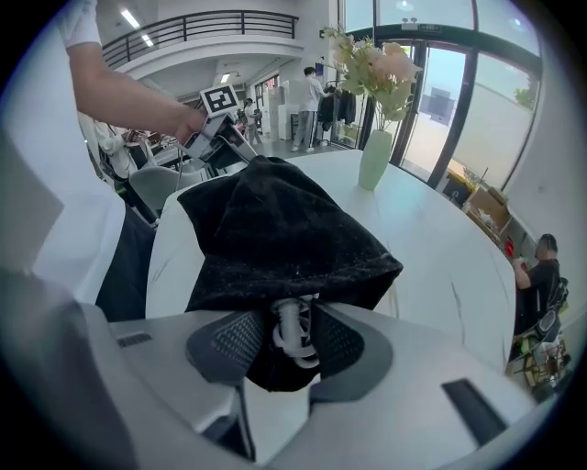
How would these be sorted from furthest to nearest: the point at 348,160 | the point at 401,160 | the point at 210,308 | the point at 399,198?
the point at 401,160, the point at 348,160, the point at 399,198, the point at 210,308

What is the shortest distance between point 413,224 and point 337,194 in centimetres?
16.1

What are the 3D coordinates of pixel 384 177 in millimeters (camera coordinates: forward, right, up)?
(337, 267, 151)

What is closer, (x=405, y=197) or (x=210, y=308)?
(x=210, y=308)

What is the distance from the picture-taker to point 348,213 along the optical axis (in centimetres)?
23.3

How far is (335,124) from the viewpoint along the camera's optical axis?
110.79 inches

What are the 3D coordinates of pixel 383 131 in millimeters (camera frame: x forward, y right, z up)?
(200, 176, 187)

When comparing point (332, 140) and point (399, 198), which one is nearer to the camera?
point (399, 198)

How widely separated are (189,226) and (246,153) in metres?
0.189

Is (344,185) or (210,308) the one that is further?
(344,185)

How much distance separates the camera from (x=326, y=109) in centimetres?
240.8

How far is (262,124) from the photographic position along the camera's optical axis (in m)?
3.810

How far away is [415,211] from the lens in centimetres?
23.9

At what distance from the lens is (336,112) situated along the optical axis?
2.297 meters

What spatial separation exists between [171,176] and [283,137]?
3880 mm

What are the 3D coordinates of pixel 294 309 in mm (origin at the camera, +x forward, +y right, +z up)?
(98, 3, -60)

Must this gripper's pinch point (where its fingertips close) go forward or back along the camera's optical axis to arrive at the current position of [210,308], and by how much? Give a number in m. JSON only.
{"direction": "back", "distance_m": 0.025}

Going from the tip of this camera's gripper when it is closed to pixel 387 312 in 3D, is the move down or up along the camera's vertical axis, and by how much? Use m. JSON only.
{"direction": "down", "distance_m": 0.038}

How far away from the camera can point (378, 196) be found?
0.271m

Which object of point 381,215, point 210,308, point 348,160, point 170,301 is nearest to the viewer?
point 210,308

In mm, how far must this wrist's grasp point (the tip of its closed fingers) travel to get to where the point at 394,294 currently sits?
138

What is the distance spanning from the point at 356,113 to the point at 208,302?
11.684 ft

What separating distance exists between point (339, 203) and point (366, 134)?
3219 millimetres

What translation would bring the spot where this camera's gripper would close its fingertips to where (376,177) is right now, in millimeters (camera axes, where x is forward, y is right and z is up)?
(149, 188, 165)

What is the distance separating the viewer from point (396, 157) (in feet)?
6.630

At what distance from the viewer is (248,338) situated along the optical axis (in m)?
0.082

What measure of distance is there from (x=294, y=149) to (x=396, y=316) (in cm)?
332.5
